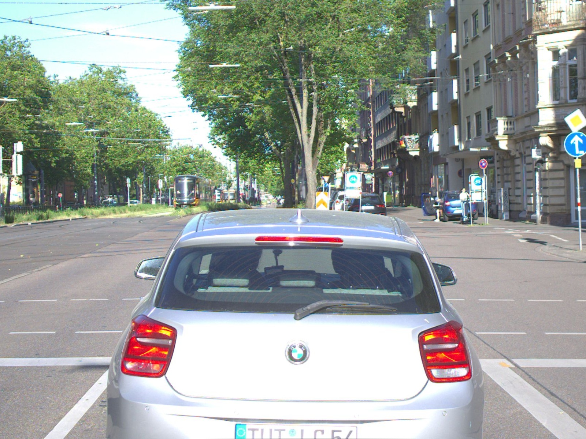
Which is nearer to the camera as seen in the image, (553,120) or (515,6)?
(553,120)

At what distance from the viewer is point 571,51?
162 ft

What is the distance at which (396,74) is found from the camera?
63620mm

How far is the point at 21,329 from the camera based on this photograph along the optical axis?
44.8ft

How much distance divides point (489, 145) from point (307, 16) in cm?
1134

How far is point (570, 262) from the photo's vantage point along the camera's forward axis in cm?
2670

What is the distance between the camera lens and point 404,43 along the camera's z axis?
207 ft

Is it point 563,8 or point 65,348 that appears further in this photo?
point 563,8

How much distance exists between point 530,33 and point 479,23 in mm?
15203

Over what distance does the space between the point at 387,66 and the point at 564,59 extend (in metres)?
16.5

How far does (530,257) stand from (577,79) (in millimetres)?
22711

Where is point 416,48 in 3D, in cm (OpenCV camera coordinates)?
(686, -944, 6939)

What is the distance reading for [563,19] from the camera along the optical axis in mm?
49973

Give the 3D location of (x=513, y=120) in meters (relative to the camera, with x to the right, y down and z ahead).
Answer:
(10.23, -4.55, 58.07)

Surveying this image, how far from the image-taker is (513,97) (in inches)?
2422

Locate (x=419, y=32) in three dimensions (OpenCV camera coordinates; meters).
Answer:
(6.99, -10.34, 69.46)

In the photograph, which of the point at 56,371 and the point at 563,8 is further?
the point at 563,8

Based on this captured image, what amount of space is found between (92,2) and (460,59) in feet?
131

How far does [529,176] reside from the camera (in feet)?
190

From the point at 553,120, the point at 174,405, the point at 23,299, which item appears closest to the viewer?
the point at 174,405

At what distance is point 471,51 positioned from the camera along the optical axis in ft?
245

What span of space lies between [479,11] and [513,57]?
12.8 metres

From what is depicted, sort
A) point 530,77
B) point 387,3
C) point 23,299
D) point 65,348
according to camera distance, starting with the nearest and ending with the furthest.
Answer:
point 65,348
point 23,299
point 530,77
point 387,3
